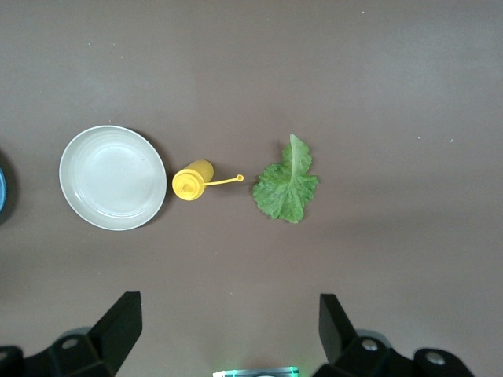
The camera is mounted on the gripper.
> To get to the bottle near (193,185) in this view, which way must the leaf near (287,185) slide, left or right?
left
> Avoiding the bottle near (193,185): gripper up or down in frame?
down
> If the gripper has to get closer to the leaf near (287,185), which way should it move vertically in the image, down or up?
up
